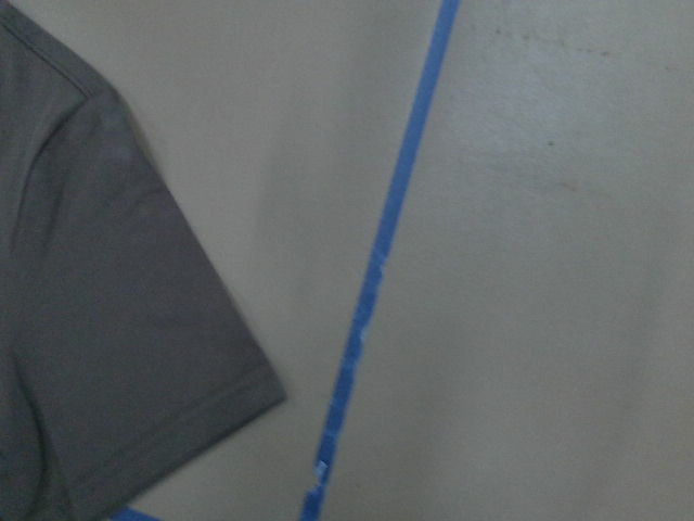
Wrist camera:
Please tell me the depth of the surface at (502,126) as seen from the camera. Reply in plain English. Somewhere near 0.284 meters.
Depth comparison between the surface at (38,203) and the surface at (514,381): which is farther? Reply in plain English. The surface at (38,203) is further away.
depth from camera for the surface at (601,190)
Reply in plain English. Roughly 0.273 meters.
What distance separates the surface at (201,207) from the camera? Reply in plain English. I'd estimate 0.299 meters.
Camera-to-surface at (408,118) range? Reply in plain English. 0.291 meters, roughly.
